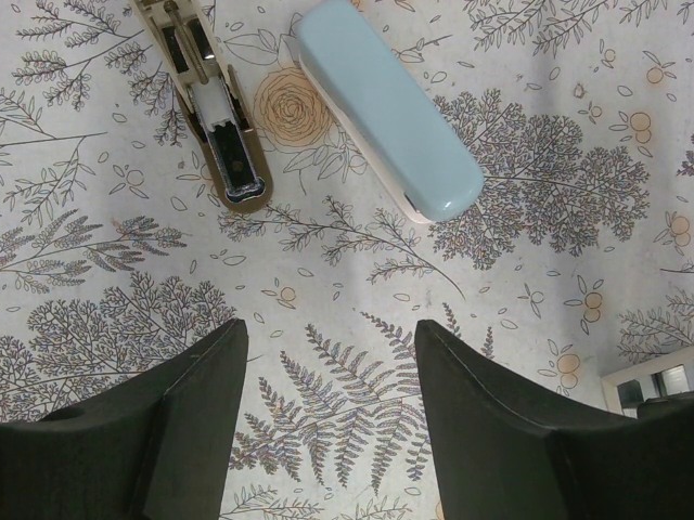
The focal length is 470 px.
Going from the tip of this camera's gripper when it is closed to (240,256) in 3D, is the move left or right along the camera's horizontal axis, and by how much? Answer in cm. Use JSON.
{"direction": "left", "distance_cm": 5.0}

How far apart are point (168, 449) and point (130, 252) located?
0.569 feet

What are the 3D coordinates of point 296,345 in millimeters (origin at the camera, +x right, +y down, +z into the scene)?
(-26, 44, 241)

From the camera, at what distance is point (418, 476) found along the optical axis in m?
0.254

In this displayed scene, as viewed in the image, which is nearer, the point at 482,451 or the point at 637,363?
the point at 482,451

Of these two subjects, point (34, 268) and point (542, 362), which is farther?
point (542, 362)

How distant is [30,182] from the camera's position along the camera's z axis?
8.79 inches

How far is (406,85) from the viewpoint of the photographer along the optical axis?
185 mm

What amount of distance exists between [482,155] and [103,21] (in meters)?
0.195

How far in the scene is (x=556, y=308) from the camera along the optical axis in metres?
0.250

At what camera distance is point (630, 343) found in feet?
0.838

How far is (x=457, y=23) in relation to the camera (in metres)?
0.231

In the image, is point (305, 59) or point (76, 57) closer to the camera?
point (305, 59)

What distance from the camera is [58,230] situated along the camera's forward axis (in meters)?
0.226

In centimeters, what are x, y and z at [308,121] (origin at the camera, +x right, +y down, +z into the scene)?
(-1.9, -6.8, 23.0)

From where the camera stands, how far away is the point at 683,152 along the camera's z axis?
0.246 meters

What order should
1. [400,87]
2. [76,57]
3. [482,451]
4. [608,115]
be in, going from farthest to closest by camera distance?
[608,115]
[76,57]
[400,87]
[482,451]

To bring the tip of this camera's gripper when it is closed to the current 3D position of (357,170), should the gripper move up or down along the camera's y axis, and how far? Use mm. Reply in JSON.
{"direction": "up", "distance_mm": 65}

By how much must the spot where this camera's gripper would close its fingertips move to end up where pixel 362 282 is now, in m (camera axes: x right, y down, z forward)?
(0.012, -0.009, 0.092)

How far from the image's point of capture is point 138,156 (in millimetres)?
226

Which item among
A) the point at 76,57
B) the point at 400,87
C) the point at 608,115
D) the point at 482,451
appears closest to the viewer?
the point at 482,451

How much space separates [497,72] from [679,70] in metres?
0.097

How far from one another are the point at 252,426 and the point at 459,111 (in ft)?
0.639

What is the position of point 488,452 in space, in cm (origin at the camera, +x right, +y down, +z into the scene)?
(2.5, 3.3, 8.1)

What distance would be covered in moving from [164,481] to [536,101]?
236mm

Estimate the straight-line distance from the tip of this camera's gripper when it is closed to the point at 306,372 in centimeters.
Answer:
10.3

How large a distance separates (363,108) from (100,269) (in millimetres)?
152
